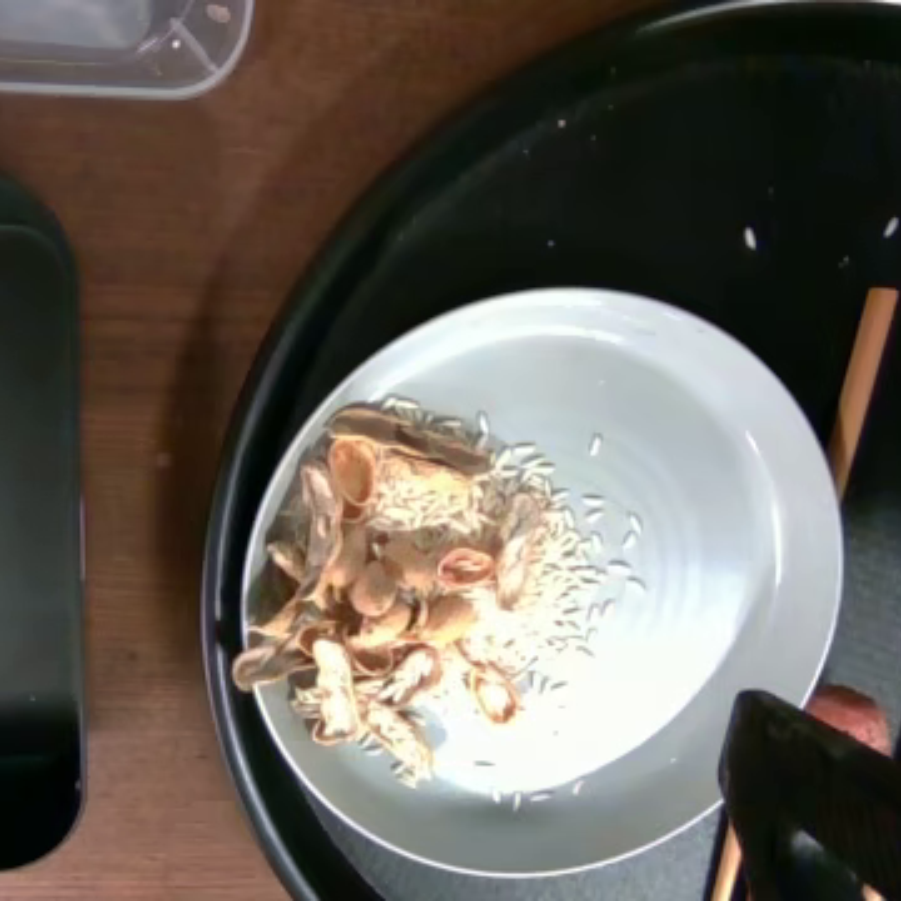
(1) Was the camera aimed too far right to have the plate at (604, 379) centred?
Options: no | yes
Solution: no
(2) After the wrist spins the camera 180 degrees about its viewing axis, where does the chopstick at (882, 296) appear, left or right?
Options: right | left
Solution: left
